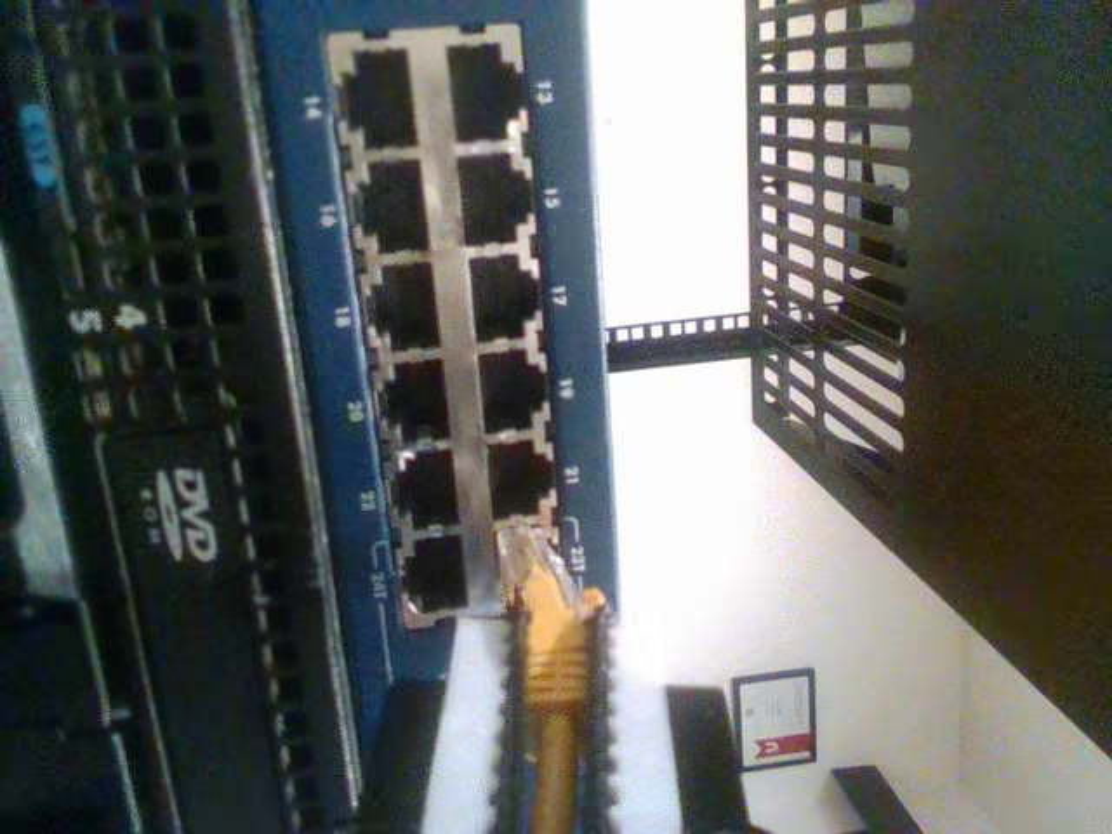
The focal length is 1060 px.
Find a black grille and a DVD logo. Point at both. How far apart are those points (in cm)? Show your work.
Black grille: at (827, 61), depth ≈ 44.9 cm
DVD logo: at (183, 496), depth ≈ 14.2 cm
Difference in the image plane ≈ 22.6 cm
Depth difference = 44.9 − 14.2 = 30.7 cm
Straight-line distance = √(difference in the image plane² + depth difference²) = √(22.6² + 30.7²) = 38.1 cm
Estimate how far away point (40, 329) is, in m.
0.133
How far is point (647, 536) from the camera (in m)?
2.752
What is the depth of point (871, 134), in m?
0.408
